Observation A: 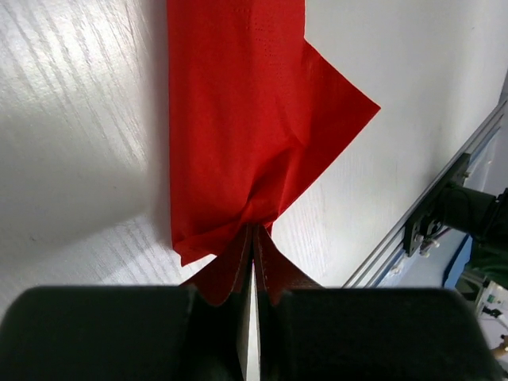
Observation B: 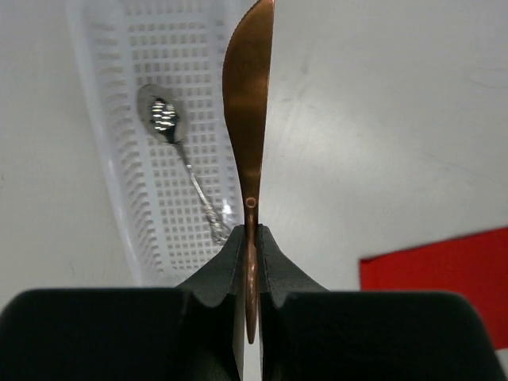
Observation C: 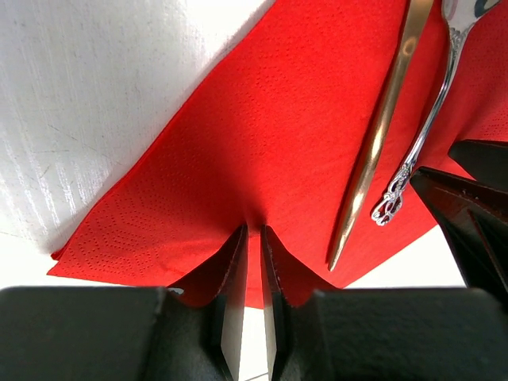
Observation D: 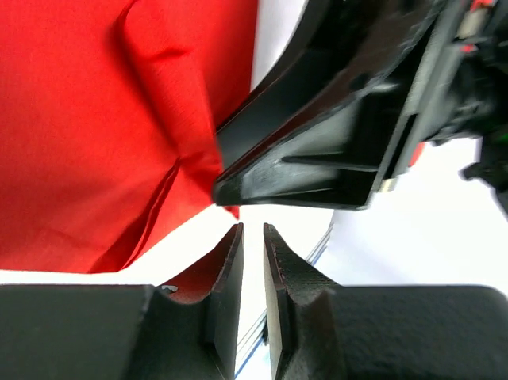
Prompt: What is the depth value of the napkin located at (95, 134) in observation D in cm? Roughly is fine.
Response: roughly 12 cm

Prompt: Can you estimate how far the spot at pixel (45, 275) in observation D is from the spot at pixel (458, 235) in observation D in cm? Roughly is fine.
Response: roughly 78 cm

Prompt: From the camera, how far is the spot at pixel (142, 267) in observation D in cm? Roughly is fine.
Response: roughly 17 cm

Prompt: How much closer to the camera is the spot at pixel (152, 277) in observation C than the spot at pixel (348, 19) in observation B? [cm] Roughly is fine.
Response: 10 cm

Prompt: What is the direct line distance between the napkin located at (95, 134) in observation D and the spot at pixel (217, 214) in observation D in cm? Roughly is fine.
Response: roughly 12 cm

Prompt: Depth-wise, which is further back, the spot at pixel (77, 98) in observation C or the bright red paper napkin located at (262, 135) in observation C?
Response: the bright red paper napkin located at (262, 135) in observation C

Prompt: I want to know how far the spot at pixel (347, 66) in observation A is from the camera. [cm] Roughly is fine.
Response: roughly 20 cm

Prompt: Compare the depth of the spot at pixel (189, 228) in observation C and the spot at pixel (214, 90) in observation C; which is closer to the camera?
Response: the spot at pixel (214, 90) in observation C

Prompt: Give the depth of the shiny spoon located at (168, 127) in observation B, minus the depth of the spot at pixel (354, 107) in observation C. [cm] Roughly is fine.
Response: 14 cm

